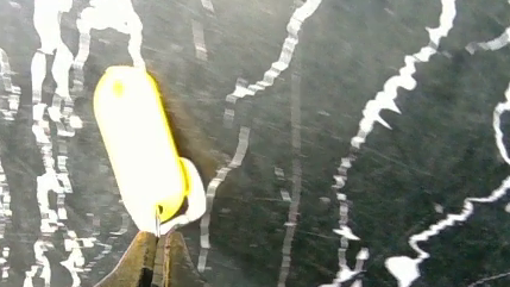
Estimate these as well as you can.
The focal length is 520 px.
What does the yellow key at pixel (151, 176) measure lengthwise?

2.0 in

